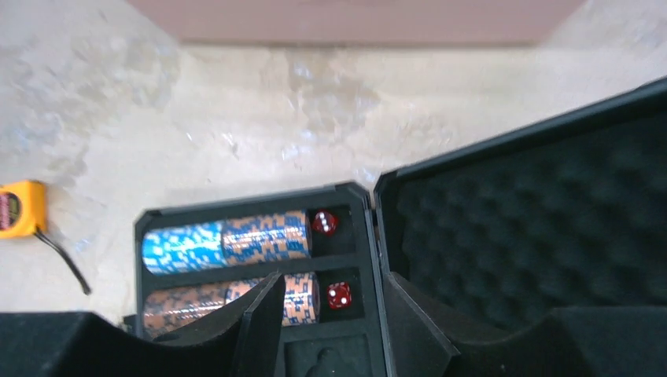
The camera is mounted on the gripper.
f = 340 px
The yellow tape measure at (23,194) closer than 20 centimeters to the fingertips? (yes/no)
No.
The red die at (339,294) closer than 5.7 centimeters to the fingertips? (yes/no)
No.
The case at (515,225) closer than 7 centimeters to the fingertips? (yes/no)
No.
